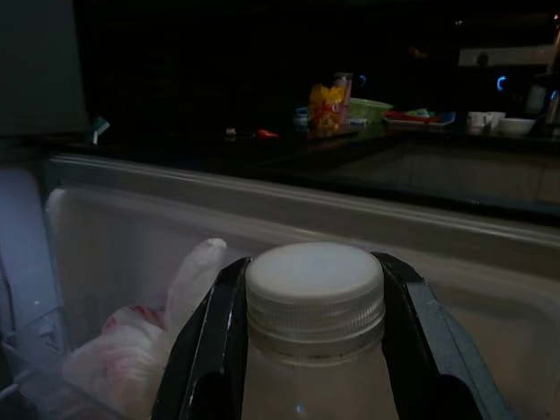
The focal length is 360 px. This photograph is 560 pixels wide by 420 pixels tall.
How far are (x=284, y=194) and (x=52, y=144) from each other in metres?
0.256

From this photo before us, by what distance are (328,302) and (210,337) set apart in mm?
26

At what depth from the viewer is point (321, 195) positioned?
0.793ft

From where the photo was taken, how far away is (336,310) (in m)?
0.079

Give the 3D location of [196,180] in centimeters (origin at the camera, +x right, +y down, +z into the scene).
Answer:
(-6.6, -2.3, 28.8)

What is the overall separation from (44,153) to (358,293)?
385mm

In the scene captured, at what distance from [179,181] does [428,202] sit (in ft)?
0.623

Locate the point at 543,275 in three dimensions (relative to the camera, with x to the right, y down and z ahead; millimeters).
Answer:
(139, 34, 191)

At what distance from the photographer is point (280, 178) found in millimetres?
257

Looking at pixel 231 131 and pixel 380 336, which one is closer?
pixel 380 336

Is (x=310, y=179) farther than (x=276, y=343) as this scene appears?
Yes

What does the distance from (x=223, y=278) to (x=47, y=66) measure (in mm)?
360

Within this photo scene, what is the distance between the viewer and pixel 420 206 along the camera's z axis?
0.212 meters

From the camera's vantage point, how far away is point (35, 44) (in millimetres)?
329

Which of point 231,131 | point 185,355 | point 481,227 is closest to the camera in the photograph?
point 185,355

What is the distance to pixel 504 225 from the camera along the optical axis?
0.634 feet

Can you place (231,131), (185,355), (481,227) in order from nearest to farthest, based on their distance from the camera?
(185,355)
(481,227)
(231,131)

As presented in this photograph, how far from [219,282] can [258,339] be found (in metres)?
0.017

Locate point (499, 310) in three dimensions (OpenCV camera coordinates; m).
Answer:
(0.124, 0.057, 0.205)

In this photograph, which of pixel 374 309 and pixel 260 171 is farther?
pixel 260 171

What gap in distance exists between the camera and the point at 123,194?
12.97 inches

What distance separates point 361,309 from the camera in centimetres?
8.1

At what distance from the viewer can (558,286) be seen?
18.9cm
